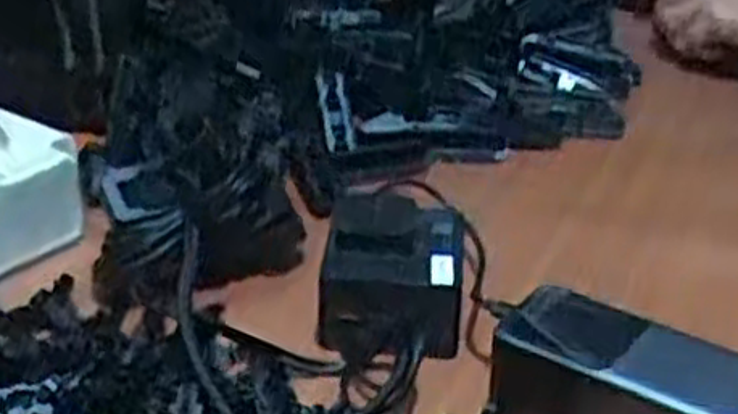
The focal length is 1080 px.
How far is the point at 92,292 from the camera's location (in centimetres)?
58.9

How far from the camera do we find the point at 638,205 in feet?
2.288

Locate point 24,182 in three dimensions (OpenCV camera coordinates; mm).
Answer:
(-192, -13, 600)

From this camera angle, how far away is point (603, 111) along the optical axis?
81.2cm

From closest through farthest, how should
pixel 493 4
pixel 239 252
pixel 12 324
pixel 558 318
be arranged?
pixel 558 318 → pixel 12 324 → pixel 239 252 → pixel 493 4

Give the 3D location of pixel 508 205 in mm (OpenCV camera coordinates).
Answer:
(87, -1, 679)

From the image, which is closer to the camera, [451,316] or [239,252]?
[451,316]

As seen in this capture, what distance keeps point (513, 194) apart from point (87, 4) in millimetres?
317

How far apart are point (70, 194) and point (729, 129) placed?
1.558 ft

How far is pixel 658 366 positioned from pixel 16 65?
0.528 m

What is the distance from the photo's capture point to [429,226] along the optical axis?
57.1 centimetres

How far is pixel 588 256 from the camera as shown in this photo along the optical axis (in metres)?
0.654

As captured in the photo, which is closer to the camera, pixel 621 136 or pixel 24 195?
pixel 24 195

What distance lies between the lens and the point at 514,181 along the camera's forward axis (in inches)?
27.83

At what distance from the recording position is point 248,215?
58.7 centimetres

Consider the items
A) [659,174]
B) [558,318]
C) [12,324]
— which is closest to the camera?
[558,318]

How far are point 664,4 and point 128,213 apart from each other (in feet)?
1.739

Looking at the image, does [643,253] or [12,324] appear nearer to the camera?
[12,324]

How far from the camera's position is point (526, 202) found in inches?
26.99

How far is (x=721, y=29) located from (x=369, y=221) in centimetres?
43.8

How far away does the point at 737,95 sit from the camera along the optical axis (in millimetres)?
855

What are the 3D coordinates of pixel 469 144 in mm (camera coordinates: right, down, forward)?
(70, -43, 753)

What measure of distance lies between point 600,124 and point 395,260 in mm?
311
